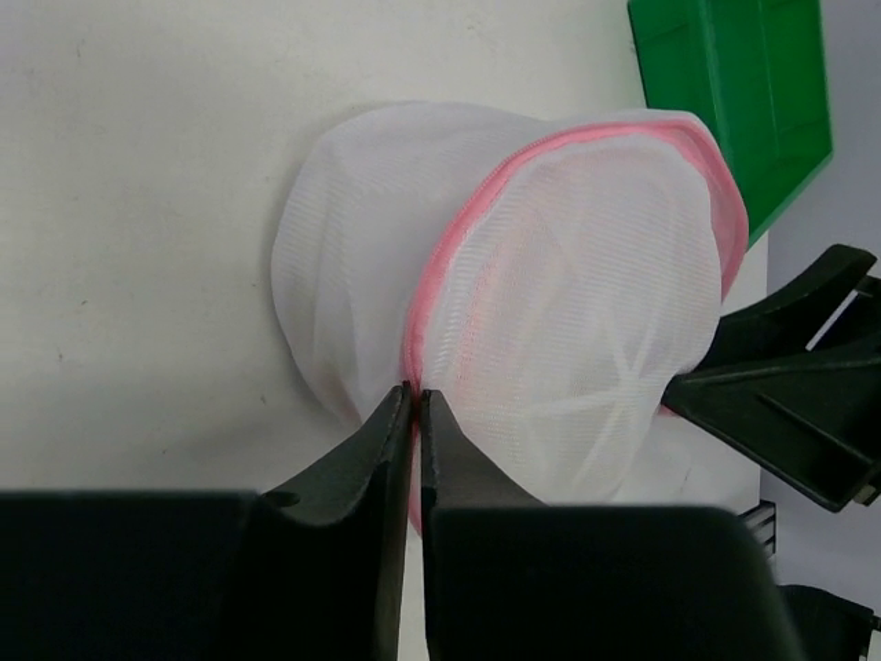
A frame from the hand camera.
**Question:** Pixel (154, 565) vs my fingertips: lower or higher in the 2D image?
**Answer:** lower

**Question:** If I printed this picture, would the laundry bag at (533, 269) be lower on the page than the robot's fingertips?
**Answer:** no

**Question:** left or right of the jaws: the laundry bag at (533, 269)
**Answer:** right

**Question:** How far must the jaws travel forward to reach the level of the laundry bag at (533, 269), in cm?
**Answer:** 4.3

